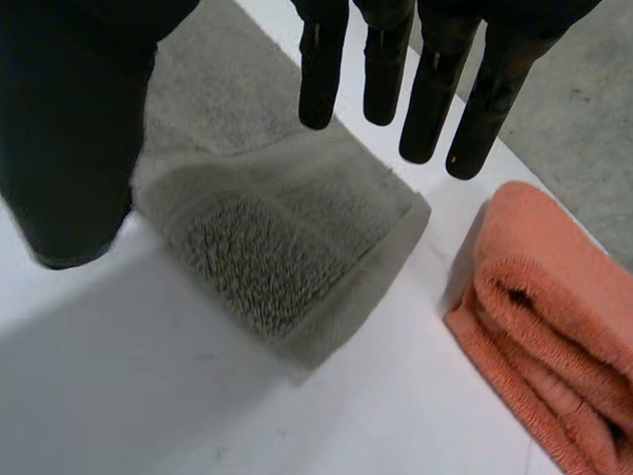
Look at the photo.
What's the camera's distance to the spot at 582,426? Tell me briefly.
Roughly 8.7 in.

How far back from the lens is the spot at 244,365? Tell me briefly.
Somewhere near 6.3 in.

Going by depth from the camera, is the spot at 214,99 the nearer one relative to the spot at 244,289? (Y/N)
N

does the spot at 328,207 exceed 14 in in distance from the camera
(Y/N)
N

